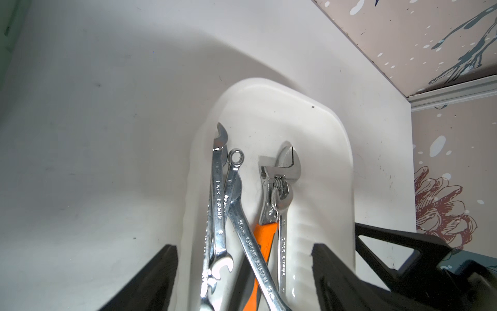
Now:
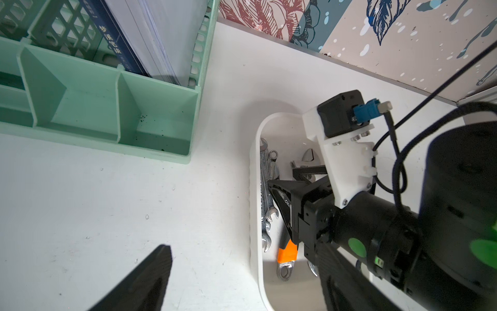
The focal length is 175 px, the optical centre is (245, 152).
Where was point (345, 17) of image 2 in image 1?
out of view
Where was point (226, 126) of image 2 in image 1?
[117, 76]
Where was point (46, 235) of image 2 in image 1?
out of view
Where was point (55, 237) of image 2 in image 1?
out of view
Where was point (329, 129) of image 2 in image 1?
moved
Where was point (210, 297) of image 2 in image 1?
out of view
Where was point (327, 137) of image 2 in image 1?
moved
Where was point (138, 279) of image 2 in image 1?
on the gripper
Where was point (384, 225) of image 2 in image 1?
moved
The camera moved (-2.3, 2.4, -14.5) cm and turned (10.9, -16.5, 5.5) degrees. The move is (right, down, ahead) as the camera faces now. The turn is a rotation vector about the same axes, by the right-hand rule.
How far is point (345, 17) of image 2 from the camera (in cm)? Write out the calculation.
Match in image 1: out of view, so can't triangulate
Estimated depth ≈ 40.1 cm
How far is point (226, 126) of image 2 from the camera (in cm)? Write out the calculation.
Match in image 1: (117, 76)
Lens distortion: small, but non-square pixels can throw off triangulation
Estimated depth ≈ 30.5 cm
